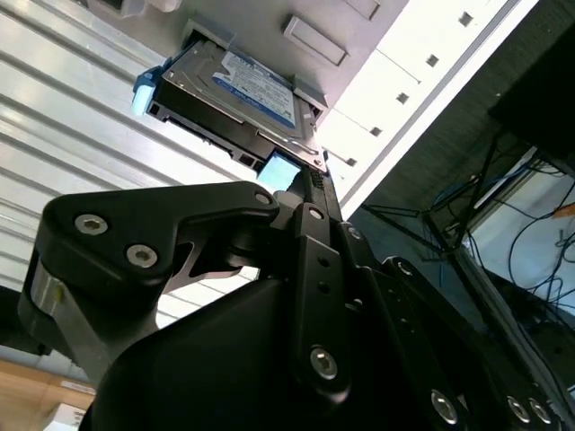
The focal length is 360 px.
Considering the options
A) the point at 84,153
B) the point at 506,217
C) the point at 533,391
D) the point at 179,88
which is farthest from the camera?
the point at 506,217

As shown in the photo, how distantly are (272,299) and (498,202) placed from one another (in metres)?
1.365

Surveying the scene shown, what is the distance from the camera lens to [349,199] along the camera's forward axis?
15.69 inches

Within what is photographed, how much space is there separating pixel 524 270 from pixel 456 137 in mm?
643

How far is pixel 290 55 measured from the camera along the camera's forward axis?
30.2 centimetres

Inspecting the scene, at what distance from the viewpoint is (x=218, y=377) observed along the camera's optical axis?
0.062 m

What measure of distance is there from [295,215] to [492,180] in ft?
4.170

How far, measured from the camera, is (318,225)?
0.120 meters

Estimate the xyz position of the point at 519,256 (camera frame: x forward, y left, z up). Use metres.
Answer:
(1.363, -0.902, -0.169)

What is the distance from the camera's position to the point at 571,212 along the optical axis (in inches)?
49.16

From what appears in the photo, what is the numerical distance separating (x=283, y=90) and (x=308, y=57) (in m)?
0.050

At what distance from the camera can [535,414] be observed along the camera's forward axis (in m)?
0.082

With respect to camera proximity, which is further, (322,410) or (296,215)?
(296,215)

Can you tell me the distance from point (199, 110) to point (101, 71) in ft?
0.631

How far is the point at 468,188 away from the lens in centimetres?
124.3

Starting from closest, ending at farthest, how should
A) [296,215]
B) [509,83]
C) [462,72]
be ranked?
1. [296,215]
2. [462,72]
3. [509,83]

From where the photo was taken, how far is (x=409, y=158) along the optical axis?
1.248 m

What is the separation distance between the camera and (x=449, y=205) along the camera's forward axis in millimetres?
1298

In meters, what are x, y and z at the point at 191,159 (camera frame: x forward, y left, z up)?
(0.365, 0.097, 0.055)

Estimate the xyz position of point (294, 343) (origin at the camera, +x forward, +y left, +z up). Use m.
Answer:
(0.068, -0.001, -0.025)

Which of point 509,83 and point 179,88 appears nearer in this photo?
point 179,88

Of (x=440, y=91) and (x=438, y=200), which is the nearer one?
(x=440, y=91)

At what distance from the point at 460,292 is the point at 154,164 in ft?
5.376
